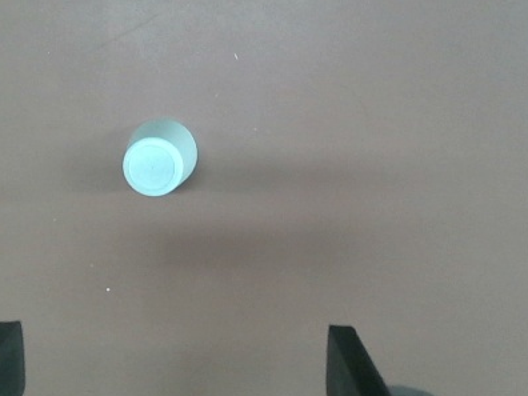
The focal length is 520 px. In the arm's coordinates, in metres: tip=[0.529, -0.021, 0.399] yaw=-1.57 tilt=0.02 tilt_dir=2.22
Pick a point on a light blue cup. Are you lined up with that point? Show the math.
Light blue cup: at (160, 160)
Going straight down, the gripper lands at: (208, 157)
Error right in the picture ≈ -0.042 m
Error up in the picture ≈ 0.009 m
Picture right, in the arm's axes = (cos(yaw), sin(yaw)) = (cos(-1.57), sin(-1.57)) = (0.001, -1.000)
Picture up, in the arm's axes = (-sin(yaw), cos(yaw)) = (1.000, 0.001)
Move = error right * picture right + error up * picture up = -0.042 * (0.001, -1.000) + 0.009 * (1.000, 0.001) = (0.009, 0.042) m
Target = tip + move = (0.529, -0.021) + (0.009, 0.042) = (0.538, 0.021) m
Distance to move = sqrt(0.009^2 + 0.042^2) = 0.043 m
Lined up (within 0.02 m)? 0.043 >= 0.02, so no
